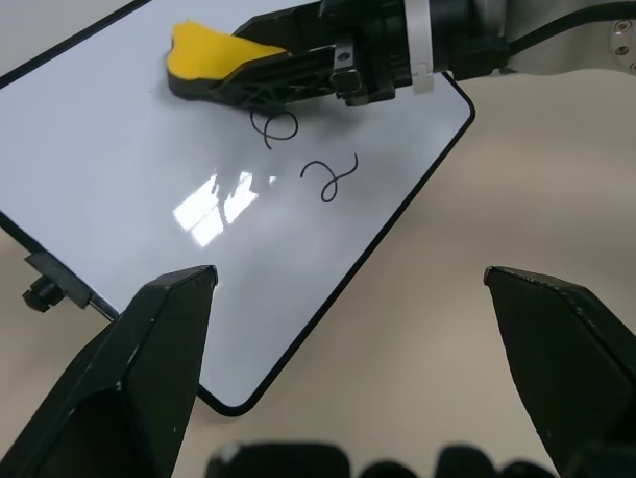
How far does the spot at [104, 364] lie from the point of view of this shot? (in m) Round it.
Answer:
0.06 m.
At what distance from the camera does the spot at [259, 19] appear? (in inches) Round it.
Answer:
The camera is 9 in from the spot at [259, 19].
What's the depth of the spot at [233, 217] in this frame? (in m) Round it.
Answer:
Maybe 0.22 m.
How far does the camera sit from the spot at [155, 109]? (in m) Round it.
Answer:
Maybe 0.21 m.
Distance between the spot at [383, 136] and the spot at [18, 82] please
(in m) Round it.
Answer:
About 0.20 m, straight-line.
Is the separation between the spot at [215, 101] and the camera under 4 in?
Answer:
No
